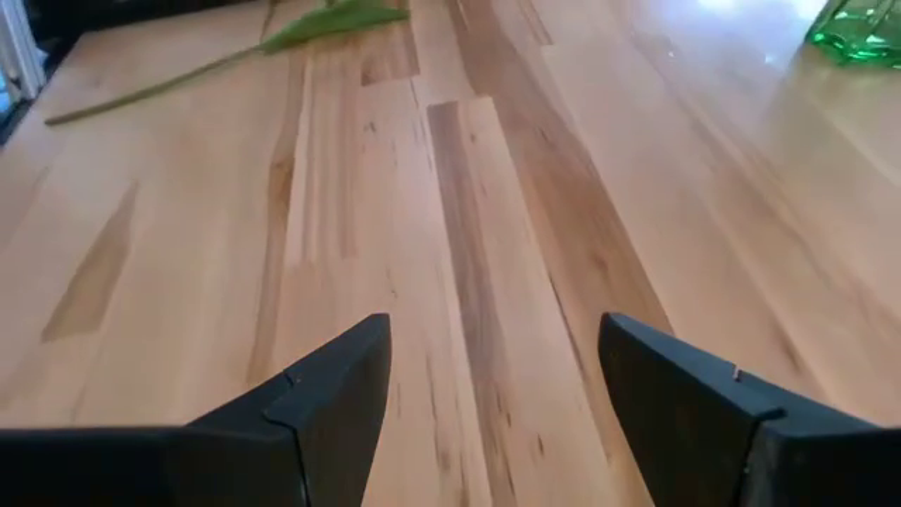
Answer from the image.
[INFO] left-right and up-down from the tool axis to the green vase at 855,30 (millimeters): right: 233 / up: 87
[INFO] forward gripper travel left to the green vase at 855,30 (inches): 9
